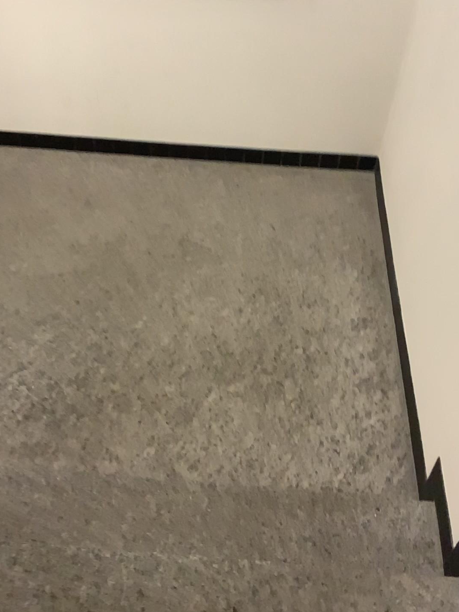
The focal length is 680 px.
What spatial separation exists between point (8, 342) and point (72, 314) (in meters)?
0.28

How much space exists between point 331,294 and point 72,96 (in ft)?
5.33

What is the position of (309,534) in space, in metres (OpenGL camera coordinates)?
(0.24, -0.67, -2.01)

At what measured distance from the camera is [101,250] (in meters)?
3.09

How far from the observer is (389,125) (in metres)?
3.21

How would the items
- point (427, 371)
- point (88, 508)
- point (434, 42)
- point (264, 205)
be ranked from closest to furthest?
point (88, 508), point (427, 371), point (434, 42), point (264, 205)

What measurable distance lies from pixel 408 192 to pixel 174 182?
1253mm

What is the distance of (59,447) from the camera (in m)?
2.35

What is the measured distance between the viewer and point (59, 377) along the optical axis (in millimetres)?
2582

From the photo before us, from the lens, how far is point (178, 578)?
1.78 metres

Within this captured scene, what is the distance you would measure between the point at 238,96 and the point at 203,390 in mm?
1525

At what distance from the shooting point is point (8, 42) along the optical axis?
3154 millimetres

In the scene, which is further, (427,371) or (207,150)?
(207,150)

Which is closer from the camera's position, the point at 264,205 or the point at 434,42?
the point at 434,42

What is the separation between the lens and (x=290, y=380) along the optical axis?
261 cm

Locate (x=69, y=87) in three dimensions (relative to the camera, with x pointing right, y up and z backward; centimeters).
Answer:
(-79, 108, -330)

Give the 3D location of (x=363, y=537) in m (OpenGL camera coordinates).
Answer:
(0.40, -0.68, -2.01)

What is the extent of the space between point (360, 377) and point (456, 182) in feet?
2.91

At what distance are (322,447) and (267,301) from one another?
744mm

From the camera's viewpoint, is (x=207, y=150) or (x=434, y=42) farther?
(x=207, y=150)

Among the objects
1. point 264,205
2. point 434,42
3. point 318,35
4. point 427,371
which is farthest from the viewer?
point 264,205

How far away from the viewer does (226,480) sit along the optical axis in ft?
7.29

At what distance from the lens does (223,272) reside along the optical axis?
301 cm
